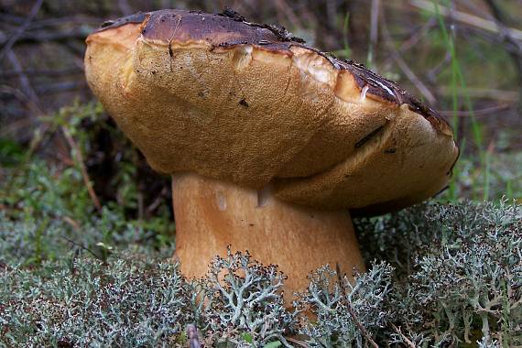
Looking through the camera, the mushroom stem is about 32 cm away.
From the mushroom at (264,136) to the mushroom stem at (258,231) it is 5 cm.
Looking at the spot at pixel (317,231) and the spot at pixel (364,101), the one further back is the spot at pixel (317,231).
